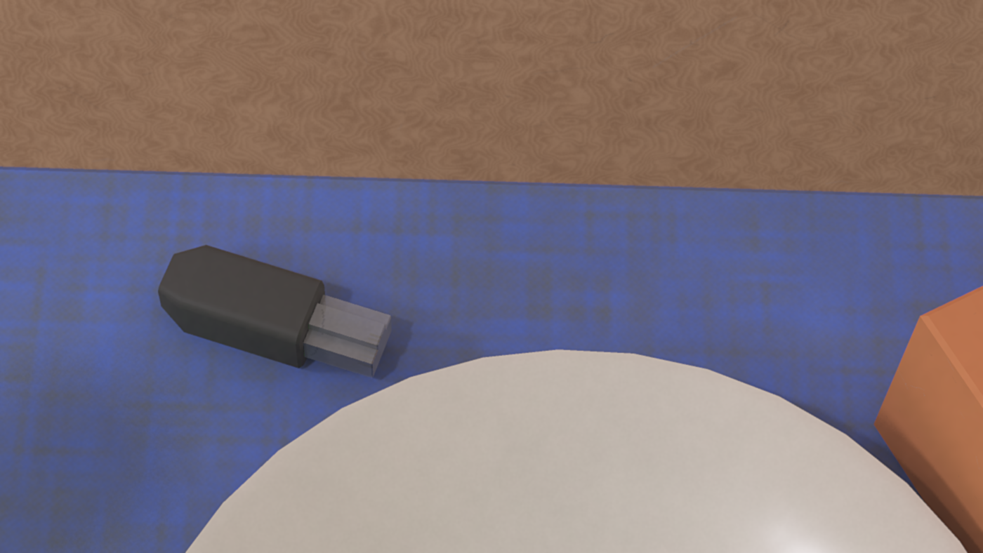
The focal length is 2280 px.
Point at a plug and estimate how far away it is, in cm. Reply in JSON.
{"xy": [269, 311], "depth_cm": 45.8}
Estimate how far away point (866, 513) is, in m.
0.44
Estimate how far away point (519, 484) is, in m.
0.45
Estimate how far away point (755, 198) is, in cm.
49.1
